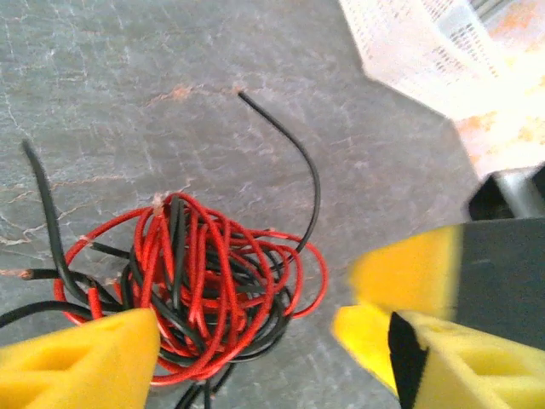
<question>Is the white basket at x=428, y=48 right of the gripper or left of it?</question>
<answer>The answer is right.</answer>
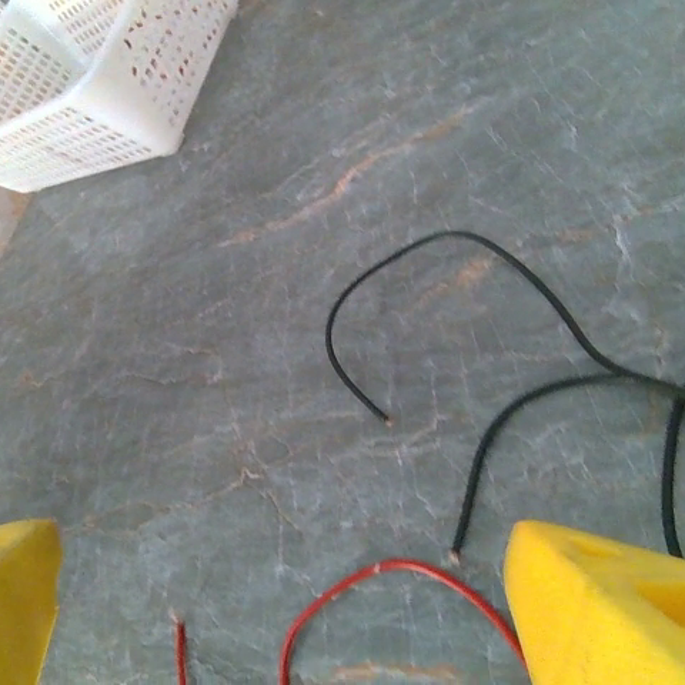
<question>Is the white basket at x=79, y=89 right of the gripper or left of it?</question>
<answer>The answer is left.</answer>
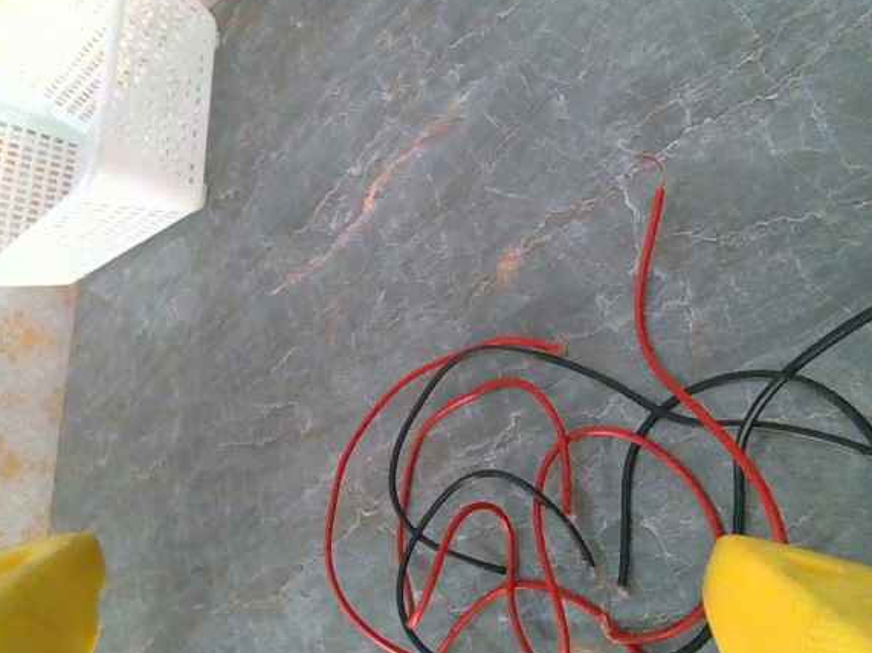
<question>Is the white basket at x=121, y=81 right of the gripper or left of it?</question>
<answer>The answer is left.</answer>
